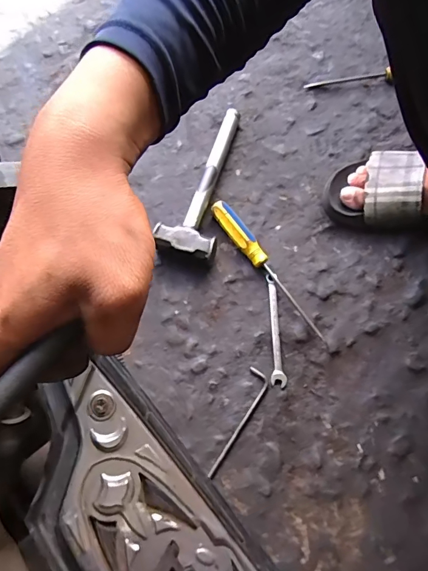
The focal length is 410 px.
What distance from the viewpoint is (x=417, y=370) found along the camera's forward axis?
57.0cm

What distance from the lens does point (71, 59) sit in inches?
29.23

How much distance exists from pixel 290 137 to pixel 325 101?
9.4 centimetres

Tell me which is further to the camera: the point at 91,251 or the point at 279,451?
the point at 279,451

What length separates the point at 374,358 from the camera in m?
0.577

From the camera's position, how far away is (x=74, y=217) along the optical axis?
0.169 m

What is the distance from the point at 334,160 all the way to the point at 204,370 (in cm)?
39.0

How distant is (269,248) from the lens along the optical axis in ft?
2.040

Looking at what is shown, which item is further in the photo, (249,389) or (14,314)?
(249,389)

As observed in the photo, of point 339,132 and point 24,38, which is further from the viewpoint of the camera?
point 24,38

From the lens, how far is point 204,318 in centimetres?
59.4

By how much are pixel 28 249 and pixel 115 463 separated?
0.580 ft

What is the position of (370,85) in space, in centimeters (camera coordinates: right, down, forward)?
(26.5, -33.8, 69.3)

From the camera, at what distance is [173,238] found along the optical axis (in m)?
0.585

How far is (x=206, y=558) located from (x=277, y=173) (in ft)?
1.741

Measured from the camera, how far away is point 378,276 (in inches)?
23.84

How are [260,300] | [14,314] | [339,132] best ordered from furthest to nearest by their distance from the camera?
[339,132] → [260,300] → [14,314]

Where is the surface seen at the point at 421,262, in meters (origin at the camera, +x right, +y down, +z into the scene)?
(0.300, -0.034, 0.606)

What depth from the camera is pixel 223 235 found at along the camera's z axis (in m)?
0.632

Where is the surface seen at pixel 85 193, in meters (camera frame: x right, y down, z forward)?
(-0.055, -0.039, 0.171)

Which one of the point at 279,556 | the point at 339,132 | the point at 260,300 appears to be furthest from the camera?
the point at 339,132

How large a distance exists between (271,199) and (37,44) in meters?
0.540

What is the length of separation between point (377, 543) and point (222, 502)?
335mm
